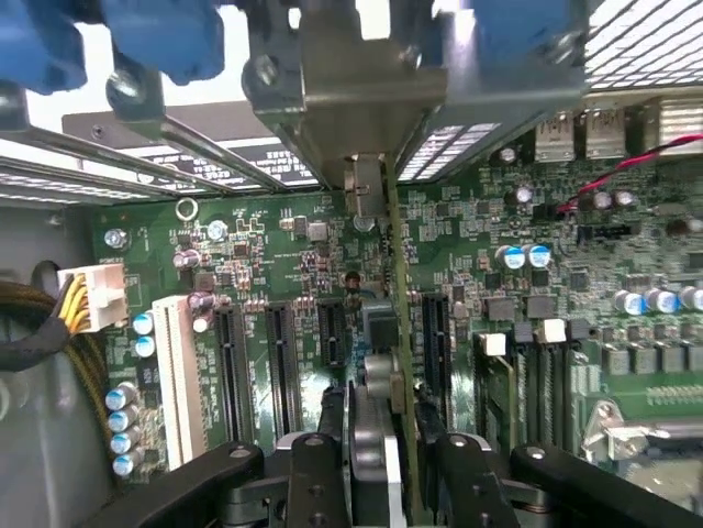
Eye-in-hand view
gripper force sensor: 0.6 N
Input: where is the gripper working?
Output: inside an open computer or server chassis
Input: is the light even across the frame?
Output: no, bright glare at the top
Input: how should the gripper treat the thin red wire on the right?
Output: gently, avoid snagging or pulling it
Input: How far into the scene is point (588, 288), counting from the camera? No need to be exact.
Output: 169 millimeters
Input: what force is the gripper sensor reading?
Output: 0.6 N
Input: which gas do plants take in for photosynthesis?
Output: carbon dioxide
